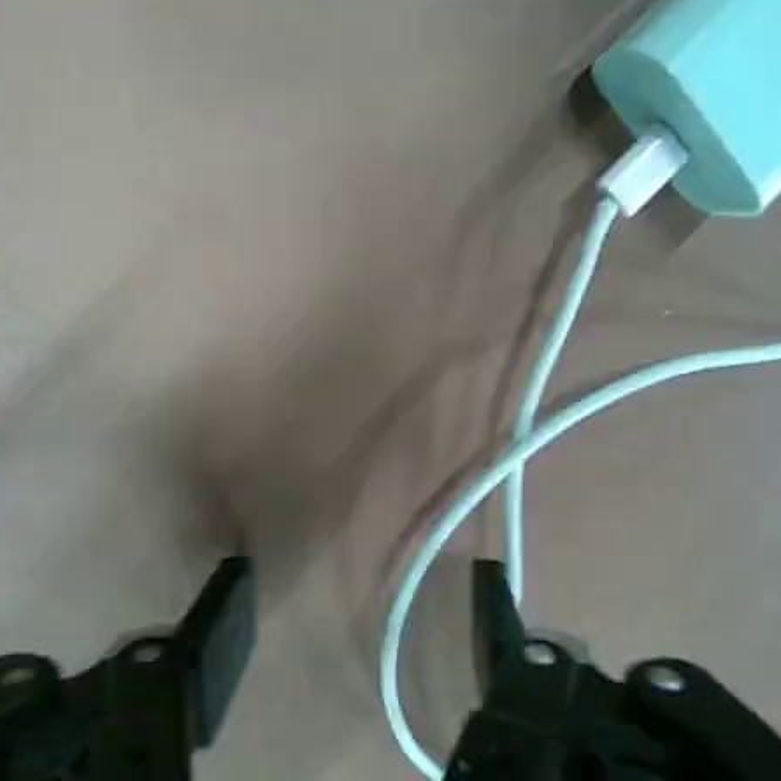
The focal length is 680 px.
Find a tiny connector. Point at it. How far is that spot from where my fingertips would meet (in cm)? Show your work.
Where the fingertips would meet: at (365, 590), depth ≈ 15.6 cm
Tiny connector: at (650, 165), depth ≈ 13.5 cm
Ahead = object depth - fingertip depth = 13.5 - 15.6 = -2.1 cm
Right of the fingertips ≈ 5.8 cm
Down from the fingertips ≈ -9.1 cm
Distance = sqrt(ahead^2 + right^2 + down^2) = sqrt((-2.1)^2 + 5.8^2 + (-9.1)^2) = 11.0 cm
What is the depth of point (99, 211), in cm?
13.3
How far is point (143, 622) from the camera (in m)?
0.158
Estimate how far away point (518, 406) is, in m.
0.160
